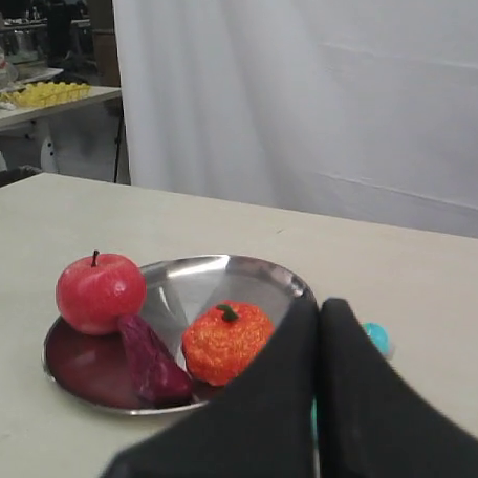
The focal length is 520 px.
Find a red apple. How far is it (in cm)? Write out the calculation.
Location: (102, 288)
Edge pixels: (73, 263), (120, 315)
Span in the image = sqrt((120 - 73)**2 + (315 - 263)**2) = 70 px
Physical span ~ 7.2 cm
Distance from the camera = focal length * physical span / span in the image = 520 * 7.2 / 70 = 53.5 cm
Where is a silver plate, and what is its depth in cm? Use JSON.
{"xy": [85, 365], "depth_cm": 47.2}
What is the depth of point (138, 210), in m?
0.847
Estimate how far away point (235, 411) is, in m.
0.068
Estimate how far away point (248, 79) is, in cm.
119.3
